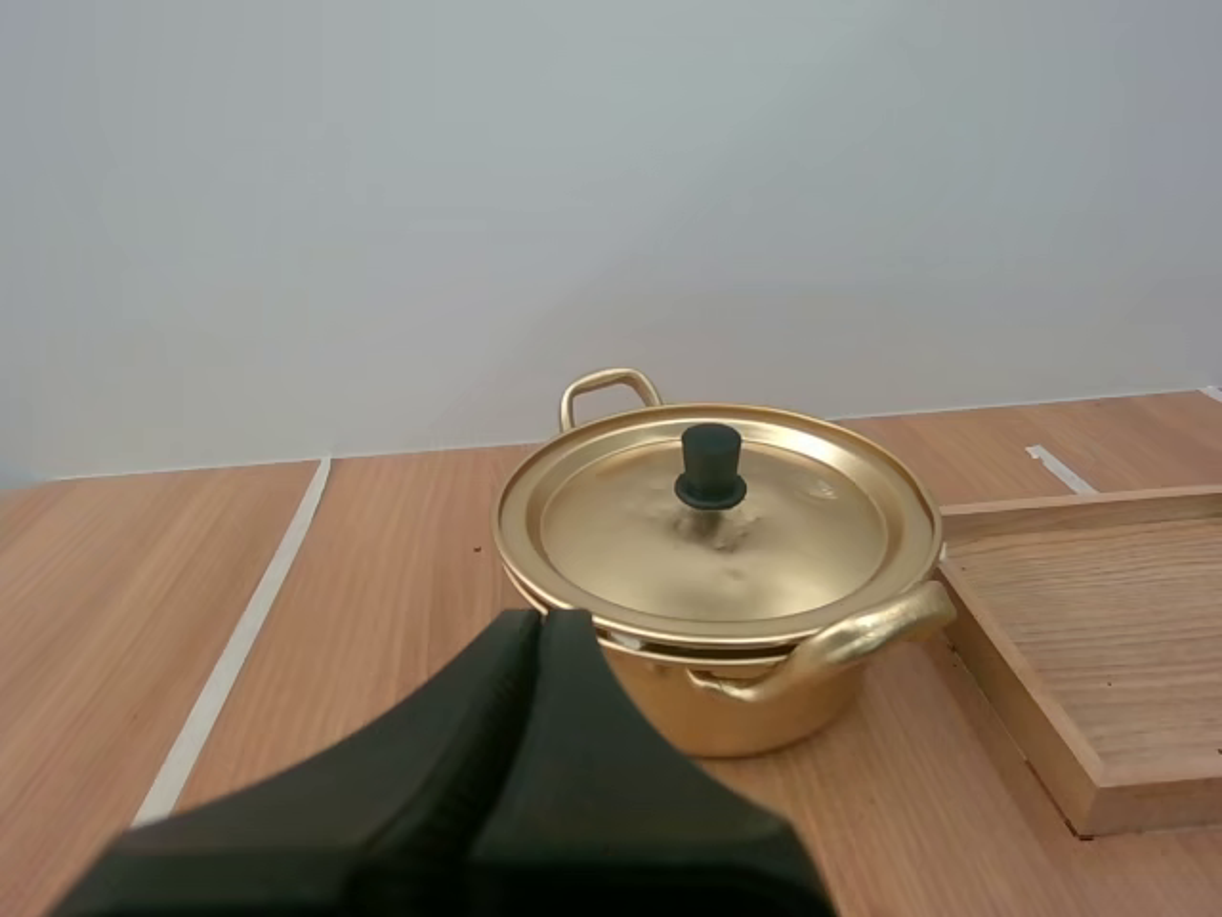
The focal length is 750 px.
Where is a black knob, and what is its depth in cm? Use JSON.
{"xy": [711, 465], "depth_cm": 27.8}
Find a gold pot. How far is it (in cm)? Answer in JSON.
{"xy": [736, 575], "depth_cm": 25.0}
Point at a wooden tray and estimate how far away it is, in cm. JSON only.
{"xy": [1070, 612], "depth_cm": 31.9}
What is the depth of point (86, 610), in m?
0.363
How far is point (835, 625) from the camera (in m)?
0.205
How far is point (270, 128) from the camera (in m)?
0.391
